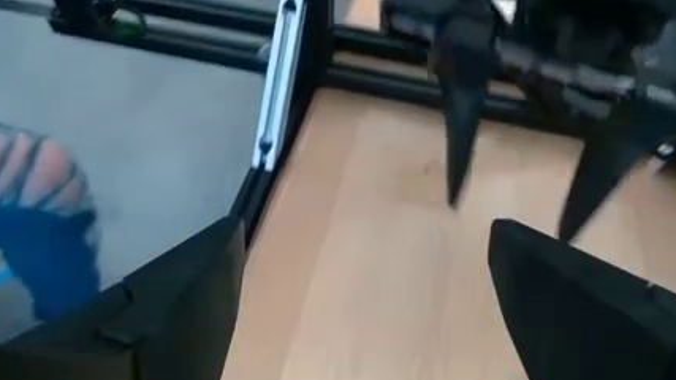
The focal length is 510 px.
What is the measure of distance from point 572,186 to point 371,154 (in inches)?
8.30

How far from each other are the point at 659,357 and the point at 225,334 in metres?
0.067

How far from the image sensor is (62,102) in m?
1.543

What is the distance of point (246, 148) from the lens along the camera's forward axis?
1.443 m

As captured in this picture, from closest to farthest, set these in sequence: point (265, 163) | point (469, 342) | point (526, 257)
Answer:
point (526, 257) < point (469, 342) < point (265, 163)

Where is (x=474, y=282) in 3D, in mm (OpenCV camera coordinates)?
(98, 66, 379)

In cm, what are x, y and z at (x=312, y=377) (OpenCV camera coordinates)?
(-1.7, 12.0, 33.9)

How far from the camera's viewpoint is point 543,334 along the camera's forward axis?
8.8cm

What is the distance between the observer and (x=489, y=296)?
0.373 metres

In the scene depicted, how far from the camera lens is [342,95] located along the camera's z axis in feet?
1.586

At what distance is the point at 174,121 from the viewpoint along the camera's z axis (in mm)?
1499

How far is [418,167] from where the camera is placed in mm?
437

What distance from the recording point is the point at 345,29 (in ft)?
1.655

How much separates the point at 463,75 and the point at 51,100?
162.7 cm

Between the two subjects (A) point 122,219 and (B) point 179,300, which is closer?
(B) point 179,300

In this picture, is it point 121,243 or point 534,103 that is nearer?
point 534,103

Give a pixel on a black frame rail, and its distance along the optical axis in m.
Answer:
(317, 11), 0.423 m

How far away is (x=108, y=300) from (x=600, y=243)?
40.3 cm
